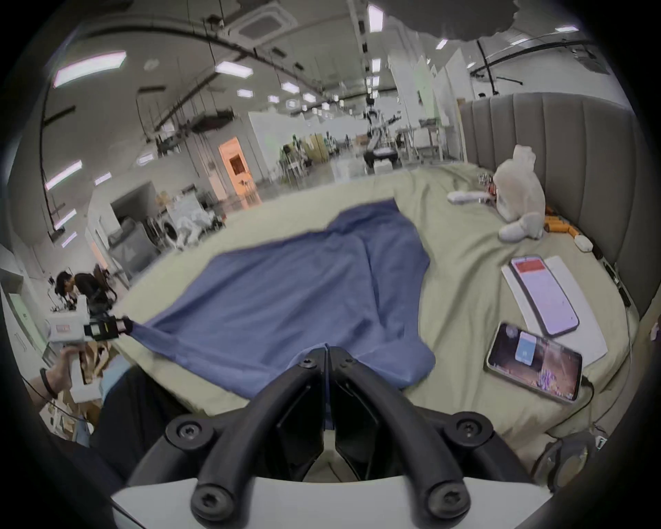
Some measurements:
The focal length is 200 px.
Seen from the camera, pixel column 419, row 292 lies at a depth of 0.27m.
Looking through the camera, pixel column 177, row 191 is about 5.63m away.
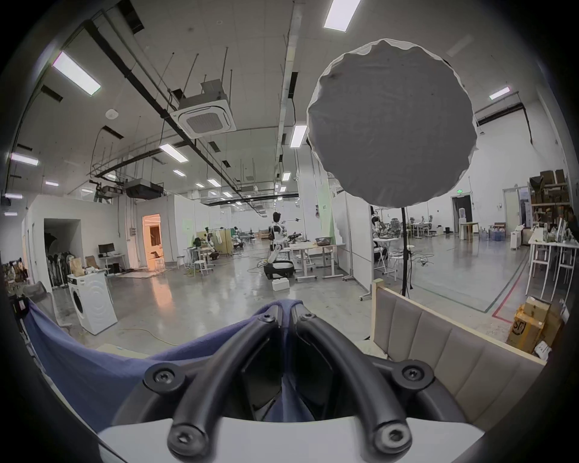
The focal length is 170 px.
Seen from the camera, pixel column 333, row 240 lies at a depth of 3.56m.
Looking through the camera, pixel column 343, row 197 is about 3.37m away.
